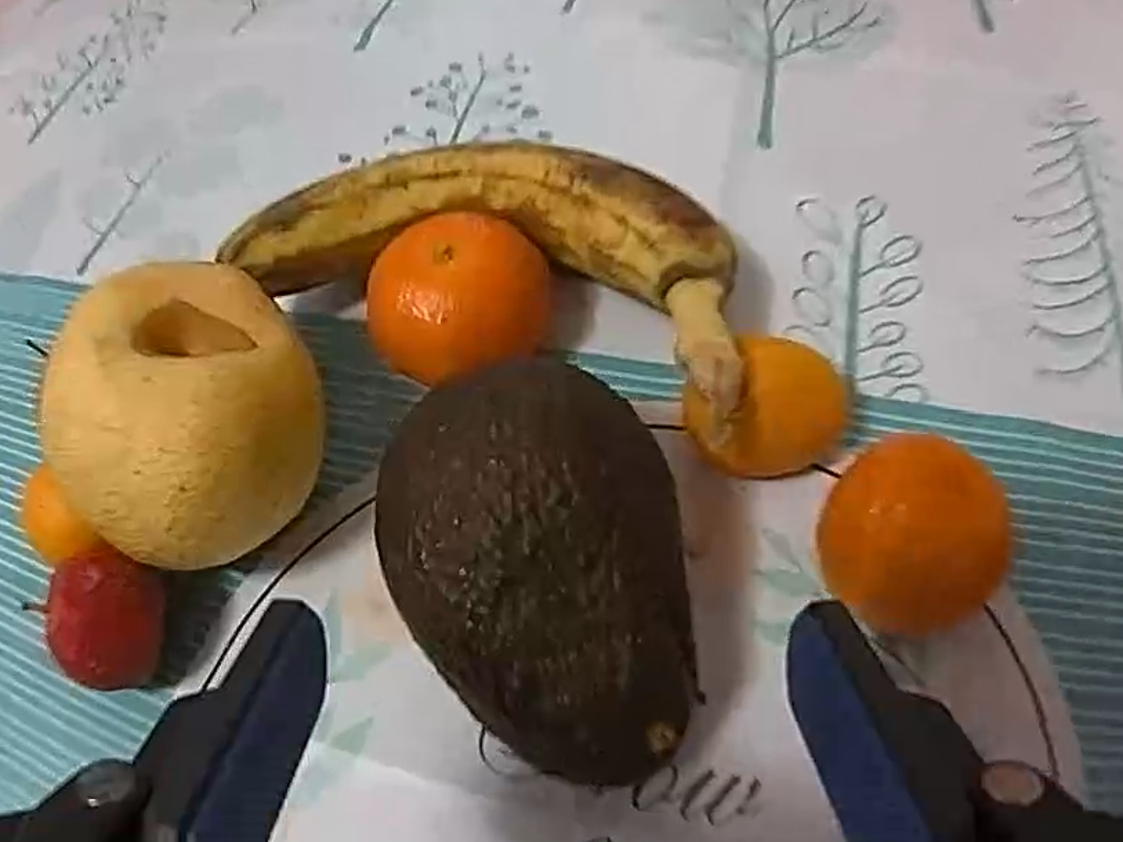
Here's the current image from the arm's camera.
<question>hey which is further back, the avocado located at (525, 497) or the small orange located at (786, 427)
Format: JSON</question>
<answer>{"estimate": "small orange"}</answer>
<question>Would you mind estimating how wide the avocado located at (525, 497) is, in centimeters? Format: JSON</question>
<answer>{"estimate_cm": 5.1}</answer>
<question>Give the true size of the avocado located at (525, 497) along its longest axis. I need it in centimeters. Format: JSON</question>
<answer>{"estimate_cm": 7.4}</answer>
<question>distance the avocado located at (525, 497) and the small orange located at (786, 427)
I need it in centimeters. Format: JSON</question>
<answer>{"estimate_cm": 6.4}</answer>
